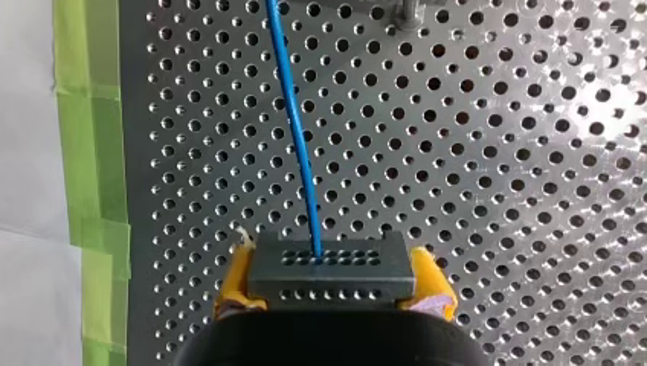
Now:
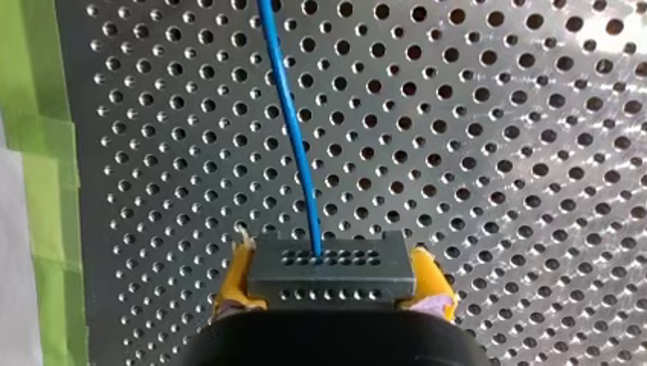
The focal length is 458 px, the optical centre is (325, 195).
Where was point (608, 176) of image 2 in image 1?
[605, 223]
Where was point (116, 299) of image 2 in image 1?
out of view
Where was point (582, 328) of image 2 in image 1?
out of view
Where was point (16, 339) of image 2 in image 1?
out of view
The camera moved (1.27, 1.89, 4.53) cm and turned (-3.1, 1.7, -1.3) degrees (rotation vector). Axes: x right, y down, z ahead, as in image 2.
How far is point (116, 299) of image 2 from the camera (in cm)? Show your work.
Same point in image 1: out of view, so can't triangulate
Depth ≈ 34.6 cm
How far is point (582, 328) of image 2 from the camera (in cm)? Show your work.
Same point in image 1: out of view, so can't triangulate
Depth ≈ 30.1 cm
